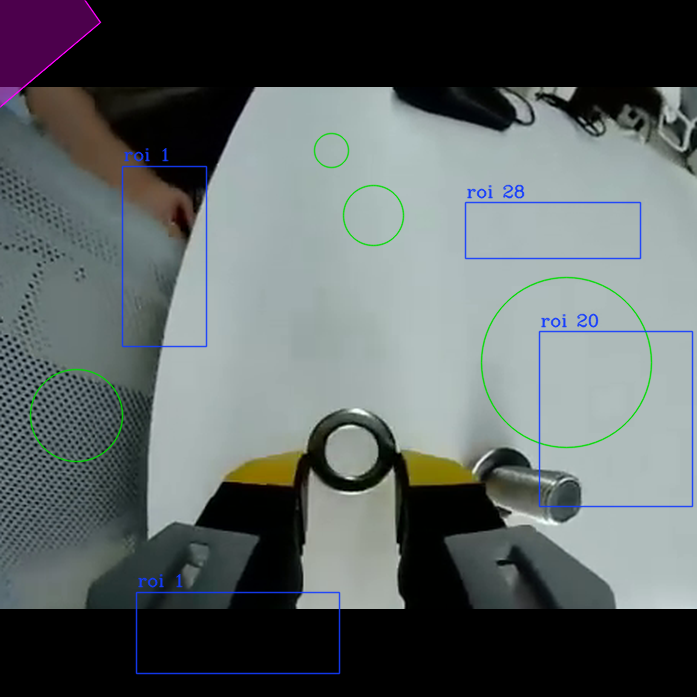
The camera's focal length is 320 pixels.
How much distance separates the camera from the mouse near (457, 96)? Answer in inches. 7.8 inches
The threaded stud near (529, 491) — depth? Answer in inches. 3.9 inches
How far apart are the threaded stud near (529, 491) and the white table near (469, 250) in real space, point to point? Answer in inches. 5.6 inches
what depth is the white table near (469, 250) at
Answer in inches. 7.3 inches
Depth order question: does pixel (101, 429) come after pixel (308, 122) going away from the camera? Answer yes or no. No
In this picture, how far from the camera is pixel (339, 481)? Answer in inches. 5.0 inches
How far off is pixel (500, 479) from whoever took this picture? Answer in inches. 5.0 inches
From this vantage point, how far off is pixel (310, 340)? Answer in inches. 6.7 inches
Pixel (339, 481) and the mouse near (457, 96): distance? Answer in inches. 11.3 inches
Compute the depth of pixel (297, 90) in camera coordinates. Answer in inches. 9.1 inches
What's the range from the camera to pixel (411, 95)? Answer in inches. 8.4 inches
